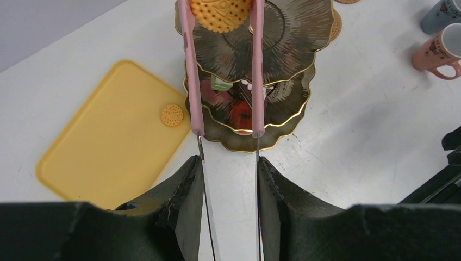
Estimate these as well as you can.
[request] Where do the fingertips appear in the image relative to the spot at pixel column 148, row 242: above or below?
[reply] In the image, the fingertips are above the spot at pixel column 148, row 242.
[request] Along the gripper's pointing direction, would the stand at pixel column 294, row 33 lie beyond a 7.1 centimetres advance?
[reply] Yep
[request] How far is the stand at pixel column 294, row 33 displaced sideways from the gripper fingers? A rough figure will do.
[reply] Around 7 centimetres right.
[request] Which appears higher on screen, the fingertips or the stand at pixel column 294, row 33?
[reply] In the 2D image, the stand at pixel column 294, row 33 appears higher than the fingertips.
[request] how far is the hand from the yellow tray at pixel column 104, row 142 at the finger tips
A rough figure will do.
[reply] Distance is 43 centimetres.
